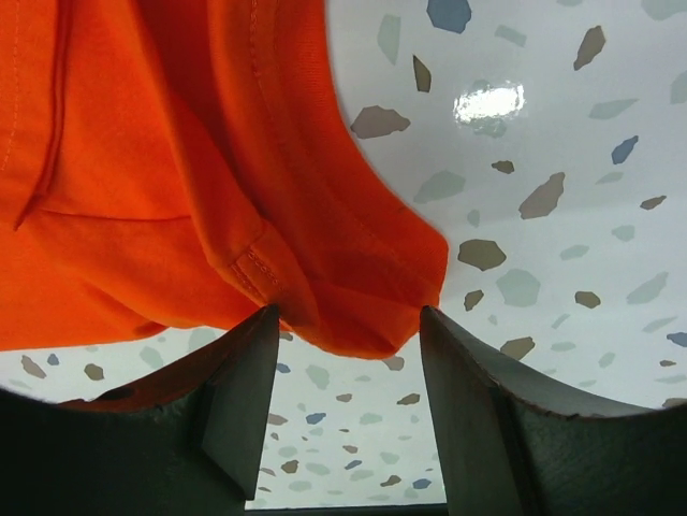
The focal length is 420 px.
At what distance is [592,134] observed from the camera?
152 millimetres

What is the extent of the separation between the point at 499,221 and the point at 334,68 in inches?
3.51

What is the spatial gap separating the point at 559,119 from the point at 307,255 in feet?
0.343

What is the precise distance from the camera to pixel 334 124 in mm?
151

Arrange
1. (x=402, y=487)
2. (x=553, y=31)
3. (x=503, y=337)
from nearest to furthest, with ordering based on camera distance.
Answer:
(x=553, y=31)
(x=503, y=337)
(x=402, y=487)

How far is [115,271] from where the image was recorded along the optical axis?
0.172 m

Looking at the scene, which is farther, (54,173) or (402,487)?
(402,487)

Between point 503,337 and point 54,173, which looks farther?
point 503,337

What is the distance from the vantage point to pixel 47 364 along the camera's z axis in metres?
0.253

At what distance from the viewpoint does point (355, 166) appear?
16.0cm

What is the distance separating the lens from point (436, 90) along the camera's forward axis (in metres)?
0.147

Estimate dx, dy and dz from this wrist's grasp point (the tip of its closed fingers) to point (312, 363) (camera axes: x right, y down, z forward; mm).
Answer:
(-20, 37, 86)

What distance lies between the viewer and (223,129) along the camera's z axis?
0.146 metres

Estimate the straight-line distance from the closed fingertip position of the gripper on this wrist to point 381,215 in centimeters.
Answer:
4.5

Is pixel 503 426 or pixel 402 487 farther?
pixel 402 487

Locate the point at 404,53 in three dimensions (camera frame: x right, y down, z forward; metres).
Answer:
(0.017, -0.071, 0.140)

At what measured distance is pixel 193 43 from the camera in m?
0.135

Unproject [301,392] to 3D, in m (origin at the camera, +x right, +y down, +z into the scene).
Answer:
(-0.030, 0.076, 0.251)

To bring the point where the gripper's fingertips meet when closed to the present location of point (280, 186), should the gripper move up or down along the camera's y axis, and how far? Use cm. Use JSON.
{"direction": "up", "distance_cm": 4.6}

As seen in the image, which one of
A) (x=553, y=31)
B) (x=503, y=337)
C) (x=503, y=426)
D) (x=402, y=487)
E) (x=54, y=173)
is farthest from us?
(x=402, y=487)

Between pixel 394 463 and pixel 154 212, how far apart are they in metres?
0.229

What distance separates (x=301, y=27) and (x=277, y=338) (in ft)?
0.335

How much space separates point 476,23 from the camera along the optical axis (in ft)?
0.438

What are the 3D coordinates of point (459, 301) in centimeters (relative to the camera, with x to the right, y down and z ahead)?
(5.1, 1.8, 20.2)

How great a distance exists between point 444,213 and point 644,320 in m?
0.116

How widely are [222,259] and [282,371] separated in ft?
0.378

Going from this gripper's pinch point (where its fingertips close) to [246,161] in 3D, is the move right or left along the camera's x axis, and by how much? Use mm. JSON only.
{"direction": "left", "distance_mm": 35}
